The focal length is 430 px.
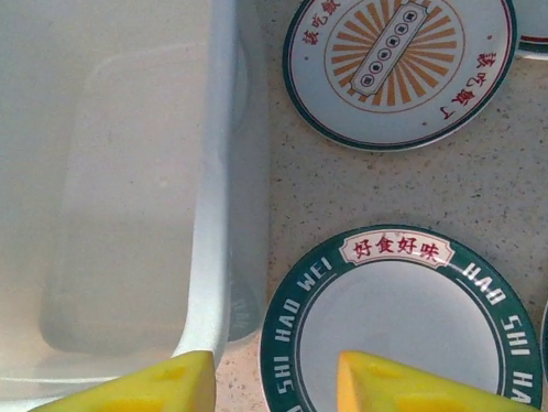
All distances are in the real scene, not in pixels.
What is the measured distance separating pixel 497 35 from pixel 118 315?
36.6cm

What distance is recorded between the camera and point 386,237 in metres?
0.310

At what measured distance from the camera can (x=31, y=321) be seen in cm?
33.8

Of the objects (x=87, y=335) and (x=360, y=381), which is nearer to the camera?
(x=360, y=381)

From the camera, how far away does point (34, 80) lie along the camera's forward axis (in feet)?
1.211

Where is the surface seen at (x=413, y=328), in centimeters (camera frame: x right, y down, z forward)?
(9.6, 8.5, 29.7)

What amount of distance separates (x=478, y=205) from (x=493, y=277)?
0.191ft

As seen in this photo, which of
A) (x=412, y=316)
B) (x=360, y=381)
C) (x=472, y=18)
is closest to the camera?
(x=360, y=381)

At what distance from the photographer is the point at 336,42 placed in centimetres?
37.5

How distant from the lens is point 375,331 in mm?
301

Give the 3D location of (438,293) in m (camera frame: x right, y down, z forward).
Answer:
(0.114, 0.061, 0.299)

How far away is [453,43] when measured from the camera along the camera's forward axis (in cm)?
33.9

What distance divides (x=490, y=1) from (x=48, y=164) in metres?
0.387

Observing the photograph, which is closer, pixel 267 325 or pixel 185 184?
pixel 267 325

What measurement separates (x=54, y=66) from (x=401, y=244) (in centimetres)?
34.1

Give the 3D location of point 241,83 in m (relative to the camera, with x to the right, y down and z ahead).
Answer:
(-0.015, -0.056, 0.197)

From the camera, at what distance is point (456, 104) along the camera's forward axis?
1.068ft

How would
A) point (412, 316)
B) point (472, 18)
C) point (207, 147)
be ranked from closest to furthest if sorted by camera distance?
point (207, 147), point (412, 316), point (472, 18)

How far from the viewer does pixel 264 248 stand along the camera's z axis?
1.085 ft

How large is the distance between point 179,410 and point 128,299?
0.308 meters

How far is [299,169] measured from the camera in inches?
14.00

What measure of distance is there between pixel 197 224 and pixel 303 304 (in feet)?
0.549
